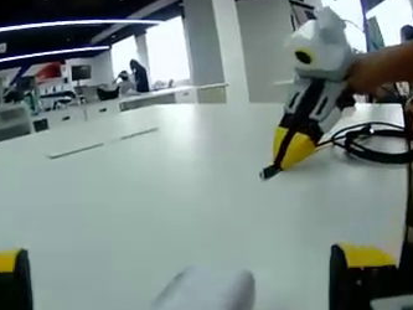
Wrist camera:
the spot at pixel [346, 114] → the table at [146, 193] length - 52.5 cm
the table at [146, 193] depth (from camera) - 29.5 cm
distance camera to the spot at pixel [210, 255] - 18.0 cm
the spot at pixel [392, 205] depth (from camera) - 19.2 cm
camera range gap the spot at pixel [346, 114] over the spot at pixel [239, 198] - 31.6 cm
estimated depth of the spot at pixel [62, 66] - 518.0 cm
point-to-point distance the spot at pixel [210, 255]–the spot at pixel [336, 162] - 21.9 cm
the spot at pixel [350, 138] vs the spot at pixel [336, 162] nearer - the spot at pixel [336, 162]
